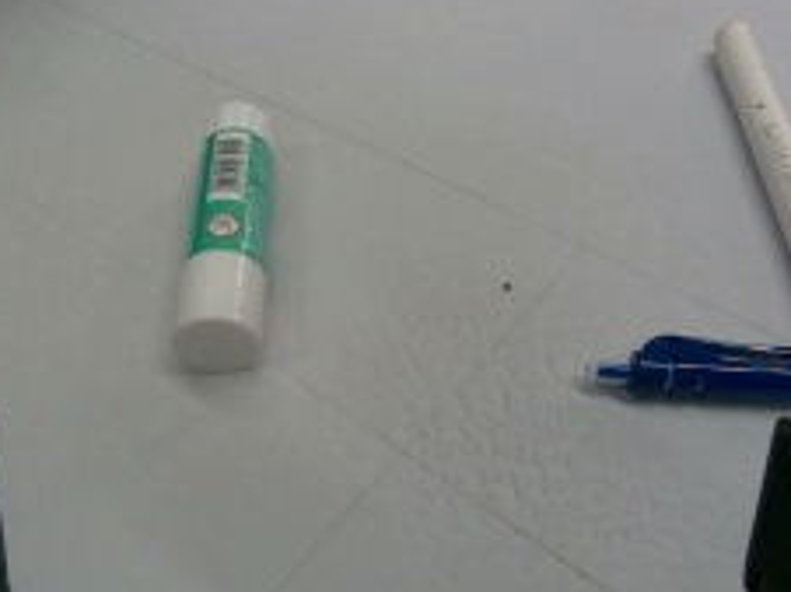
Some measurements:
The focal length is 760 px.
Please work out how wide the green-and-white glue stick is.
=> 0.022 m
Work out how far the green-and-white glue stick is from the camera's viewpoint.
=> 0.218 m
